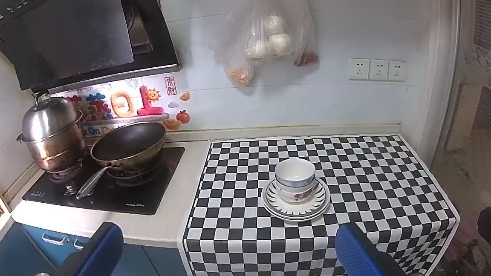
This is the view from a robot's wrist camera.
Along the camera's axes, how far is it from the bowl at x=295, y=172 to the plate at x=276, y=206 in each of left/right, up/down and forward/back? (in cm) -> left by 4.9 centimeters / down by 10.5 centimeters / forward by 2.3 centimeters
Please say whether the bowl at x=295, y=172 is narrow enough for gripper fingers that open to 20 centimeters. -> yes
